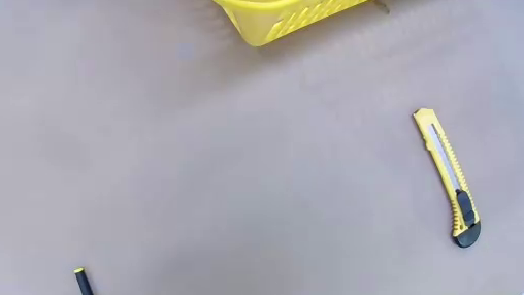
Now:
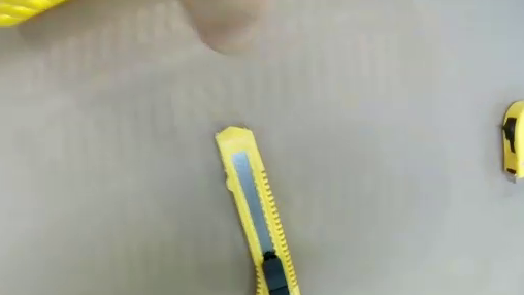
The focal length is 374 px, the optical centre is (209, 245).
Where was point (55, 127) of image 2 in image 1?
[305, 121]
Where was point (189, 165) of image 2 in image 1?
[401, 138]
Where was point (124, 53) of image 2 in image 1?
[345, 66]
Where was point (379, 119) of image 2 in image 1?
[490, 93]
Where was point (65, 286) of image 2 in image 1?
[322, 247]
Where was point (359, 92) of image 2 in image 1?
[477, 78]
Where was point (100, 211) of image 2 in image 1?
[348, 180]
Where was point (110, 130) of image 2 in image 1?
[347, 119]
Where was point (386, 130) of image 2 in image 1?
[495, 100]
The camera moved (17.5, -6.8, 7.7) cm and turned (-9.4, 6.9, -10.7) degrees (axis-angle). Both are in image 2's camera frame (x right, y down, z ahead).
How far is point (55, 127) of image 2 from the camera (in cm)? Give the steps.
In image 1: (305, 121)
Lens distortion: too large to triangulate
Estimated depth ≈ 22.5 cm
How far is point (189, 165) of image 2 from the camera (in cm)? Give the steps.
In image 1: (401, 138)
Lens distortion: too large to triangulate
Estimated depth ≈ 23.4 cm
